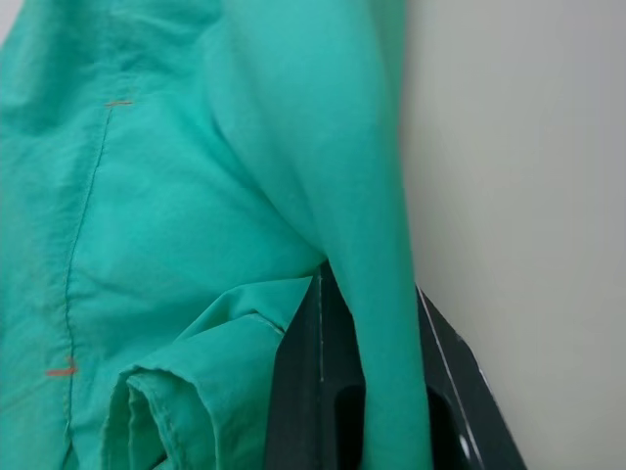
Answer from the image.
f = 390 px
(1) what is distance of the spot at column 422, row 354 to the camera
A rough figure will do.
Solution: 0.06 metres
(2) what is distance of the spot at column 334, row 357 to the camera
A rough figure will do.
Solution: 0.06 metres
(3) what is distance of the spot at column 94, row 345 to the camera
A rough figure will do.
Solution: 0.11 metres
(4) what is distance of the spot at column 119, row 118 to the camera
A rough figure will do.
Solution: 0.13 metres
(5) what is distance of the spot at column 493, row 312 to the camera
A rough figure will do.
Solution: 0.10 metres
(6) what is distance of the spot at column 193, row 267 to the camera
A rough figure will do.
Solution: 0.10 metres
